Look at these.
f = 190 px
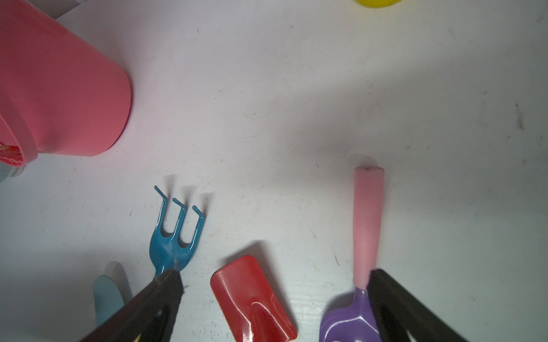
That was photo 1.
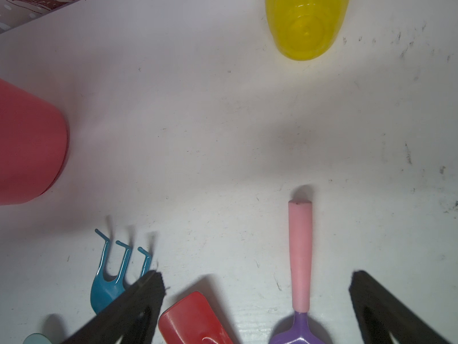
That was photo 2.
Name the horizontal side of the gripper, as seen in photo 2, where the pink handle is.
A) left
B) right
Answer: B
